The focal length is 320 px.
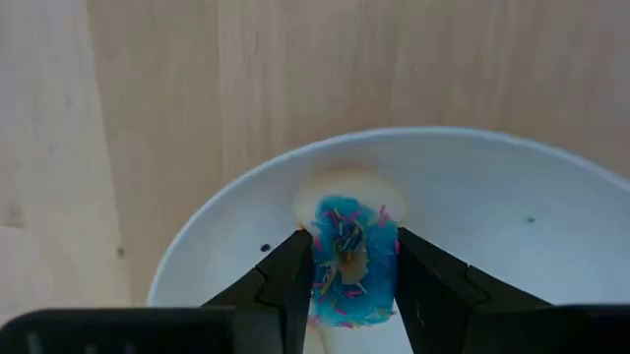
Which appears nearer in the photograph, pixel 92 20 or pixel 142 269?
pixel 92 20

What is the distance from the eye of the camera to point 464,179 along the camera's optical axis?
0.332ft

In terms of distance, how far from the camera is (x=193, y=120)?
0.370 feet

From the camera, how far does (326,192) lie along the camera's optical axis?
98 millimetres

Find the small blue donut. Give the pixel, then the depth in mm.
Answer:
(352, 260), 94 mm

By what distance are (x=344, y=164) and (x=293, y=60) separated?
0.037 meters

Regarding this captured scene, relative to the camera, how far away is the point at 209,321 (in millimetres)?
35

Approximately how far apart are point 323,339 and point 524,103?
11.1 cm

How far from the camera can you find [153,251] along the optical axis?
0.135 meters

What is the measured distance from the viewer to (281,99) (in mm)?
106

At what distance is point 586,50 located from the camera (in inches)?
3.53

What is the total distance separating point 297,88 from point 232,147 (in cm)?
3.2

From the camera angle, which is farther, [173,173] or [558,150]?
[173,173]

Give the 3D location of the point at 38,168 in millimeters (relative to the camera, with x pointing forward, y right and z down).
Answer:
(129, -114, -5)

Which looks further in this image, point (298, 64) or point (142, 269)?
point (142, 269)

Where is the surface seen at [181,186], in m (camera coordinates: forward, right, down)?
(0.122, -0.052, 0.002)

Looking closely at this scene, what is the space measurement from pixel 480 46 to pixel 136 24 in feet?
0.357

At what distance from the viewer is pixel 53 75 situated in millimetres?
114
